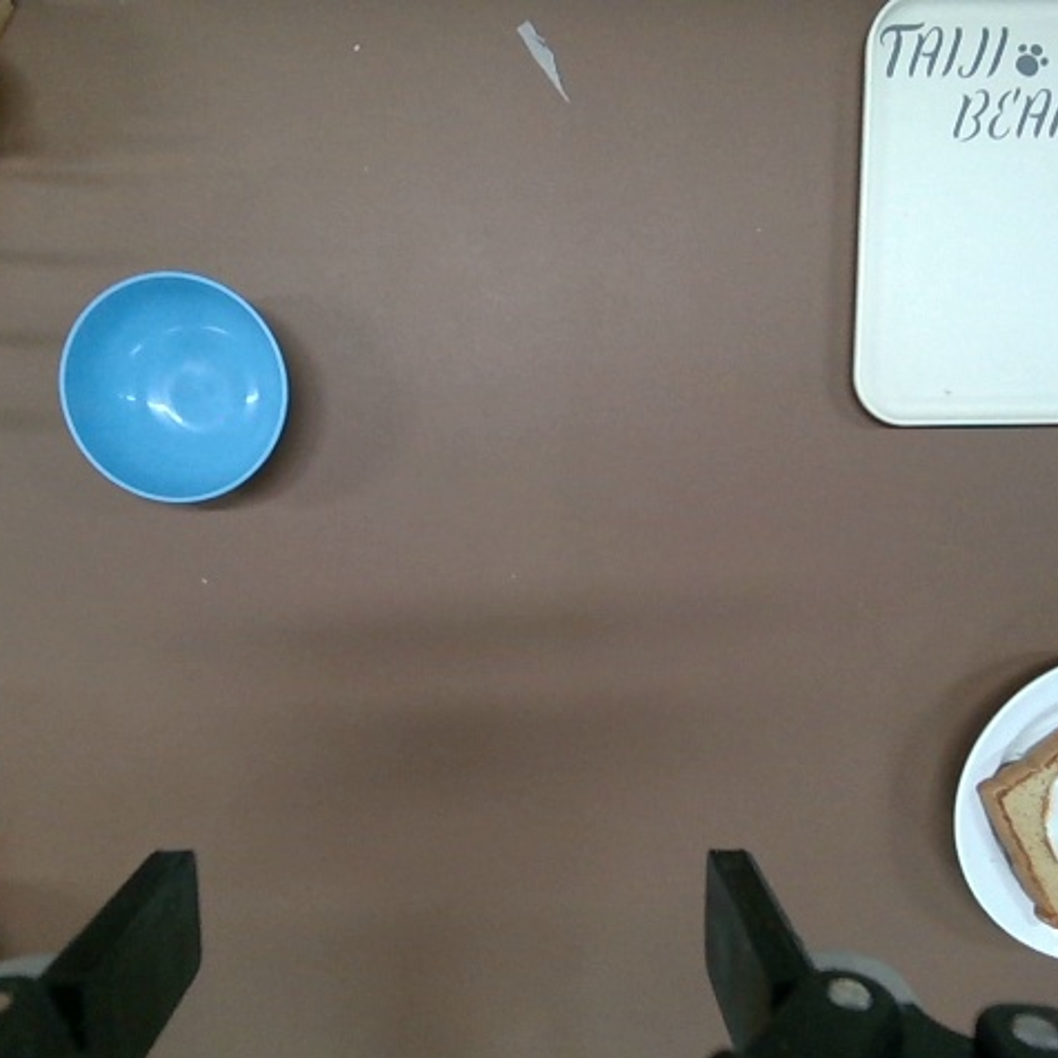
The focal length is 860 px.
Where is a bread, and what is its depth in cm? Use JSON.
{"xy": [1019, 790], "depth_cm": 55.3}
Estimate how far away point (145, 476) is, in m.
0.52
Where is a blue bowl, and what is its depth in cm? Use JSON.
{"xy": [174, 387], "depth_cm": 54.0}
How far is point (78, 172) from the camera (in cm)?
53.6
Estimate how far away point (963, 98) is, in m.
0.54
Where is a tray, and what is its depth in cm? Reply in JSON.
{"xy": [1039, 205], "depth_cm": 54.5}
